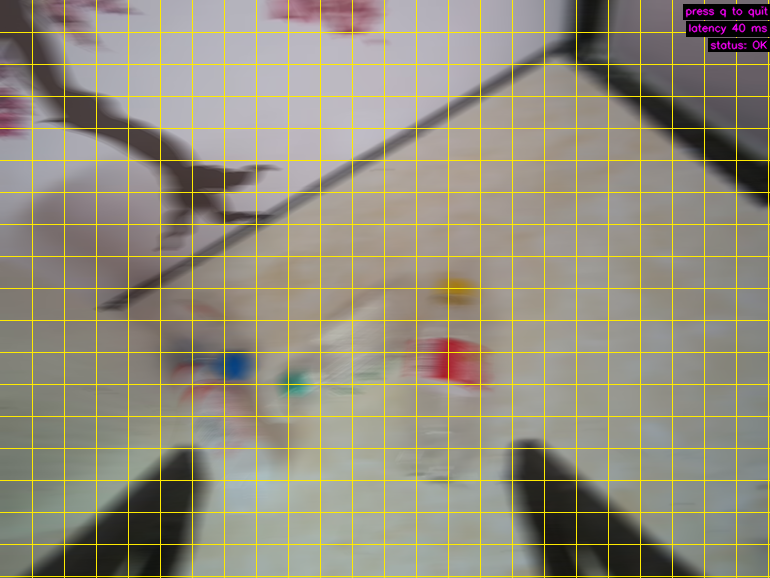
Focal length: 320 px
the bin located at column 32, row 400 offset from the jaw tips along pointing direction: 0.145 meters
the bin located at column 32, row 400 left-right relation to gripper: Left
